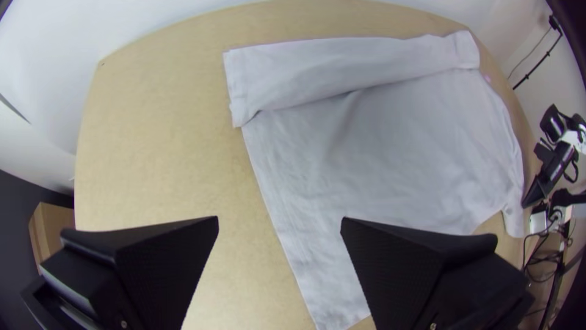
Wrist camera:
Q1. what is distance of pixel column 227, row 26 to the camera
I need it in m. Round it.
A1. 0.32 meters

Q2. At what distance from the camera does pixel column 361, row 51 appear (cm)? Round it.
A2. 30 centimeters

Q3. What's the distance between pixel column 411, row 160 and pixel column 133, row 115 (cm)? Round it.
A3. 41 centimeters

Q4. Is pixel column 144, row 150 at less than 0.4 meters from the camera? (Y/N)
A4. Y

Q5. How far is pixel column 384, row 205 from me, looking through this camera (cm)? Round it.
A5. 23 centimeters

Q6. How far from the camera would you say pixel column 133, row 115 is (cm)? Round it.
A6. 26 centimeters

